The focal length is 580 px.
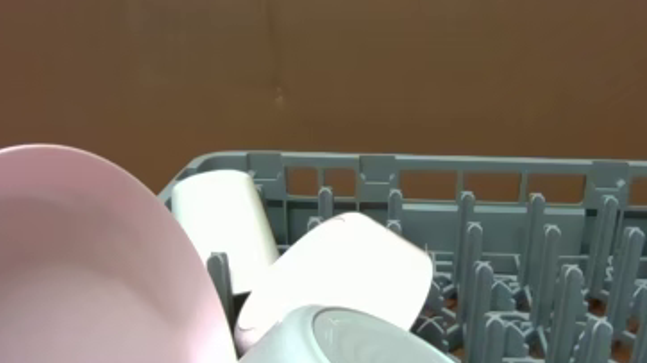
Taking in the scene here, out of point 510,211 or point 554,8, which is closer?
point 510,211

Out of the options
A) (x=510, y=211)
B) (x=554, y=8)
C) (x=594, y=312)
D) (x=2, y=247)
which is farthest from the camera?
(x=554, y=8)

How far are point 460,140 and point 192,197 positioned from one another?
0.31 metres

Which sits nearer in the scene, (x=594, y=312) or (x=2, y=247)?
(x=2, y=247)

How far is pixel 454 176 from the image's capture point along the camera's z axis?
49.9cm

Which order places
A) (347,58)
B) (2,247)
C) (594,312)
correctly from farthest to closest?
1. (347,58)
2. (594,312)
3. (2,247)

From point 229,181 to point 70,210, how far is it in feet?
0.60

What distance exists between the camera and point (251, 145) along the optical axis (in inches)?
25.28

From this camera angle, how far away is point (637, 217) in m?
0.46

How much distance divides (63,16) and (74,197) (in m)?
0.47

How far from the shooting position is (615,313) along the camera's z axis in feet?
1.25

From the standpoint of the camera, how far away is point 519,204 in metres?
0.47

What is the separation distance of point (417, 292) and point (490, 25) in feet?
1.16

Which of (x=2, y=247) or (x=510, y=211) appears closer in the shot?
(x=2, y=247)

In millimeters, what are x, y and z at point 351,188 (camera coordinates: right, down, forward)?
(25, 7, 504)

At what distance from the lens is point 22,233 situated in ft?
0.66

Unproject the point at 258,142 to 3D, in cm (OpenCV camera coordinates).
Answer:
(-6.9, -4.2, 63.9)

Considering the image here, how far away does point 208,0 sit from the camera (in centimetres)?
59.1

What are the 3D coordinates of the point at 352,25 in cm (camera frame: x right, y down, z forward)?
(3.0, -15.1, 57.5)

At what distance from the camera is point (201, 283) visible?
27.8 cm

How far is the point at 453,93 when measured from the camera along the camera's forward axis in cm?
58.1

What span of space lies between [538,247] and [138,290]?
0.31 meters

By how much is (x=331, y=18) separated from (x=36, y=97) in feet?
1.12
